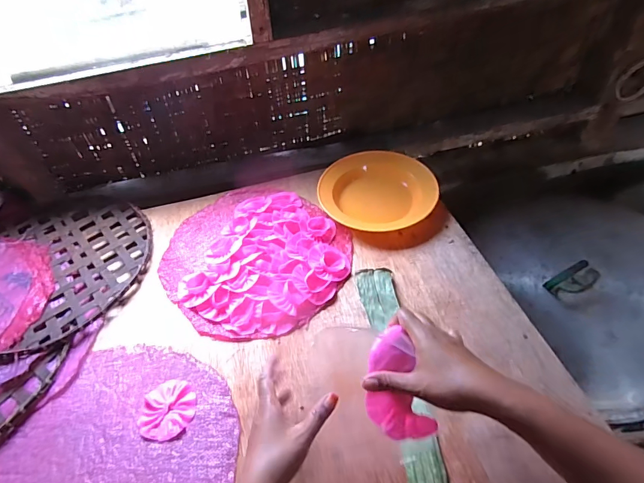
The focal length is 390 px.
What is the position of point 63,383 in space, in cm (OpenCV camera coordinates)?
(-38.3, 21.0, 53.6)

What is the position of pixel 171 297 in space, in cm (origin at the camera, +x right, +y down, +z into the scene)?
(-26.0, 9.6, 64.4)

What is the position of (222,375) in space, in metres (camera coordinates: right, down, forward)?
(-0.146, 0.194, 0.551)

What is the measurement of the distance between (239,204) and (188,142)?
253 mm

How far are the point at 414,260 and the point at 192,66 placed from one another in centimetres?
54.6

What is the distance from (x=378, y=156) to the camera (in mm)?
796

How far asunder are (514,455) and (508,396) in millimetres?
172

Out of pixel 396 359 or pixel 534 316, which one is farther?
pixel 534 316

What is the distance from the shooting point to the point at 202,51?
717mm

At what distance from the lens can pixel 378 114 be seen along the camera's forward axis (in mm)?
964

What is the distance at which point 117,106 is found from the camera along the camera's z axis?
2.623 feet

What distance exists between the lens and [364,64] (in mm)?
872

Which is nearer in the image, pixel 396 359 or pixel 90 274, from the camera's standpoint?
pixel 396 359

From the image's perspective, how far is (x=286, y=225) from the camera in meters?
0.729

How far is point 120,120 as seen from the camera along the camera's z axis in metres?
0.825

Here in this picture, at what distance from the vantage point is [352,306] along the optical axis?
63.6 centimetres

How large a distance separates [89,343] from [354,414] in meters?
0.420

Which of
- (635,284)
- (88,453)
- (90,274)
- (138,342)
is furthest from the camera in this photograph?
(635,284)

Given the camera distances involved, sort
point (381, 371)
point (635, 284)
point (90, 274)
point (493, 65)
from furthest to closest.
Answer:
point (493, 65)
point (635, 284)
point (90, 274)
point (381, 371)

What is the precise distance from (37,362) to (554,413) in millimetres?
658

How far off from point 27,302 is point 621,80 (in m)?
1.342

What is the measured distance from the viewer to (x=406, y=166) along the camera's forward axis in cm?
78.7

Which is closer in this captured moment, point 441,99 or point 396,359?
point 396,359
